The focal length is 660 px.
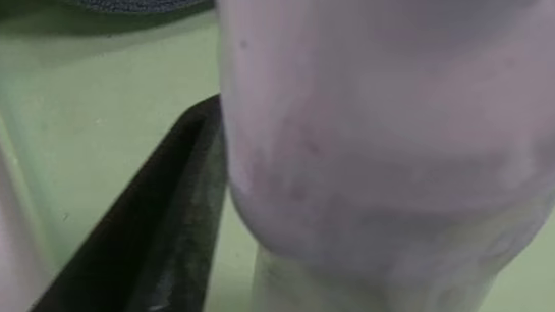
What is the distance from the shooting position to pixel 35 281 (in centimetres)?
18.0

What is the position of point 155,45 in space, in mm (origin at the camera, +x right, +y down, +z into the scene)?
(-39, -36, 222)

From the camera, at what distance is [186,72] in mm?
215

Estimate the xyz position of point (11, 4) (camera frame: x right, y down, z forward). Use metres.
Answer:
(-0.086, -0.050, 0.231)

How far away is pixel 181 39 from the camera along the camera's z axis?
8.81 inches

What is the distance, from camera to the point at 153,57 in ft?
0.72

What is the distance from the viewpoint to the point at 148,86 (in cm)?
21.2

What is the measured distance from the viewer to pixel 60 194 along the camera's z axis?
0.19 m

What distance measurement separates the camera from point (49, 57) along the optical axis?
21.9 cm

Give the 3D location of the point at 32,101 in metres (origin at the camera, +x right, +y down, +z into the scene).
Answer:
(-0.072, -0.017, 0.210)

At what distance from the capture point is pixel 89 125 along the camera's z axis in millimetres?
204

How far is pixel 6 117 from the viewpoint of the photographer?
7.92 inches
